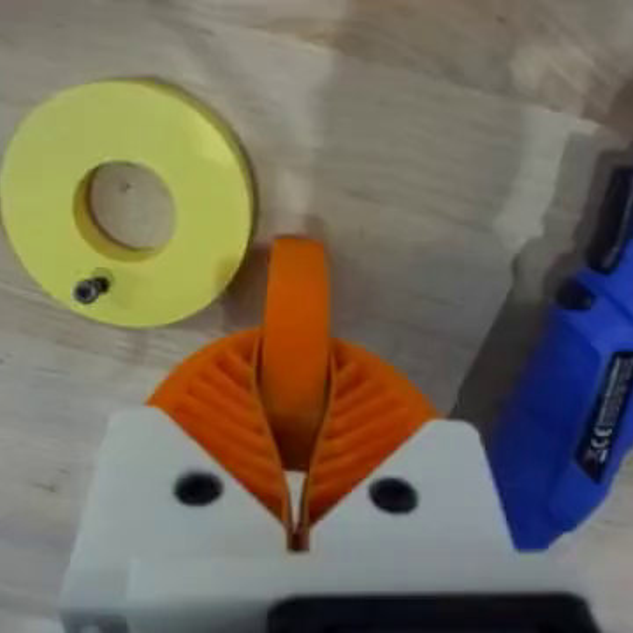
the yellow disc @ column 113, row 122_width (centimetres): 9
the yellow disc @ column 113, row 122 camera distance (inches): 8
